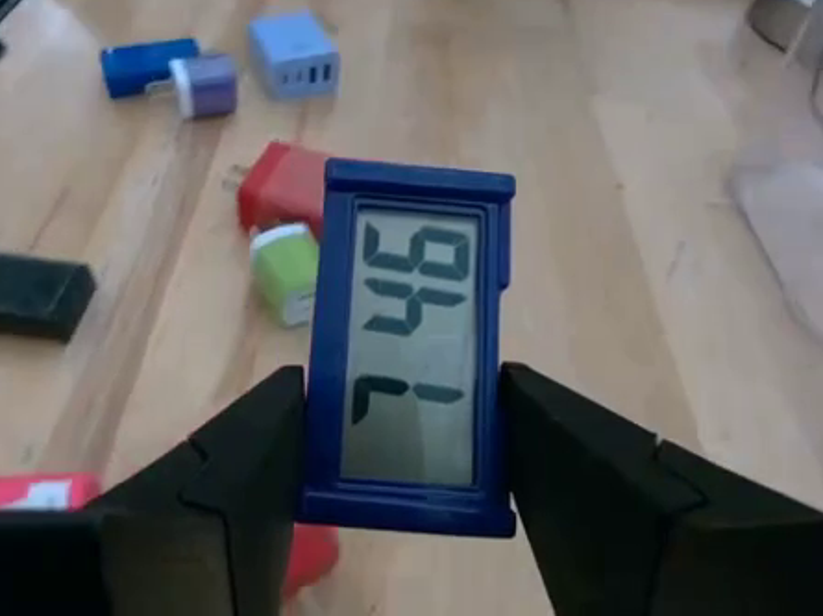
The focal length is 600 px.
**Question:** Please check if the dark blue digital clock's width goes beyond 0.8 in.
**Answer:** yep

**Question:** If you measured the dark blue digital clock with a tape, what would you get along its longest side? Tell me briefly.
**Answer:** 2.4 in, roughly.

